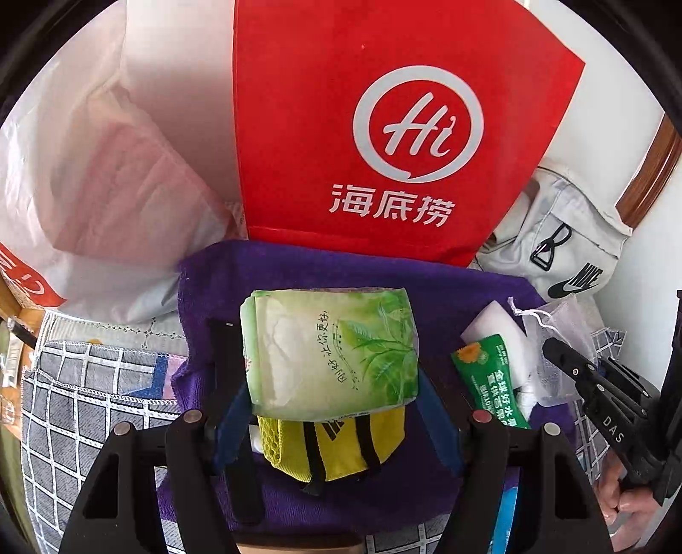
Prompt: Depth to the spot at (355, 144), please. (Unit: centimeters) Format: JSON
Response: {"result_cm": 14.2}

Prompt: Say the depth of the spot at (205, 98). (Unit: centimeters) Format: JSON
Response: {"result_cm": 16.7}

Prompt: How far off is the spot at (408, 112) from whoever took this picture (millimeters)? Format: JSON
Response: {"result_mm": 121}

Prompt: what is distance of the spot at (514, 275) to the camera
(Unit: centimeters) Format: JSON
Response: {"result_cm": 25.9}

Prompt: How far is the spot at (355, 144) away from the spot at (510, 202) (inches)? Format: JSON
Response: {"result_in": 5.7}

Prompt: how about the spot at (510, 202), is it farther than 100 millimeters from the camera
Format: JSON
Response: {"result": true}

